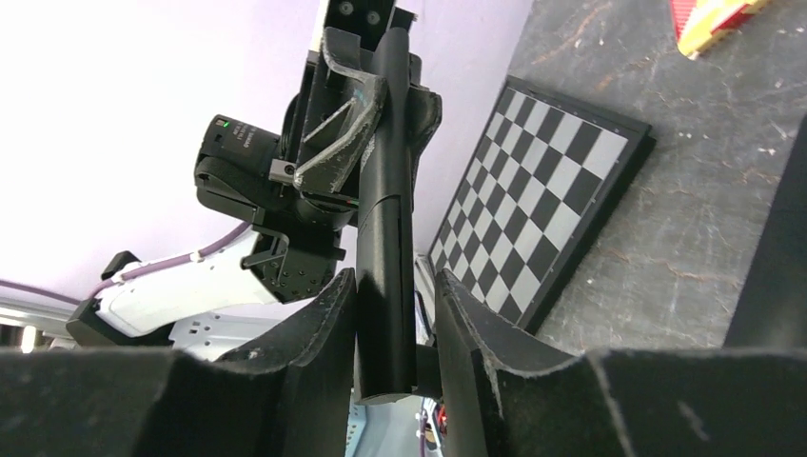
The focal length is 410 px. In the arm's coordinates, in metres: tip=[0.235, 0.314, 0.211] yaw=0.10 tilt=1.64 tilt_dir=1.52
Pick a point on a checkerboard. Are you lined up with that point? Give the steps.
Checkerboard: at (561, 149)
Going straight down, the gripper lands at: (781, 385)
Gap right in the picture ≈ -0.027 m
Gap up in the picture ≈ 0.254 m
Picture right, in the arm's axes = (cos(yaw), sin(yaw)) = (cos(0.10), sin(0.10)) = (0.995, 0.100)
Picture up, in the arm's axes = (-sin(yaw), cos(yaw)) = (-0.100, 0.995)
Move = gap right × picture right + gap up × picture up = -0.027 × (0.995, 0.100) + 0.254 × (-0.100, 0.995) = (-0.052, 0.250) m
Goal = tip + move = (0.235, 0.314) + (-0.052, 0.250) = (0.183, 0.564) m
Distance to move = √((-0.052)² + 0.250²) = 0.255 m
Lined up (within 0.02 m)? 0.255 ≥ 0.02, so no
